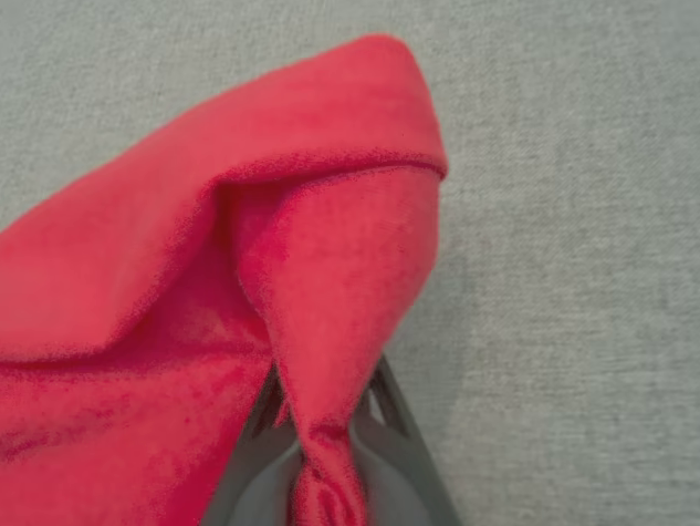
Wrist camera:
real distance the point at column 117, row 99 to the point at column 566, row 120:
154 millimetres
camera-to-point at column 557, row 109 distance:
165 millimetres
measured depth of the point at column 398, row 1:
200 millimetres
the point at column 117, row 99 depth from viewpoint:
203 millimetres
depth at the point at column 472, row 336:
135 millimetres
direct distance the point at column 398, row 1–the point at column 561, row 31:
56 millimetres
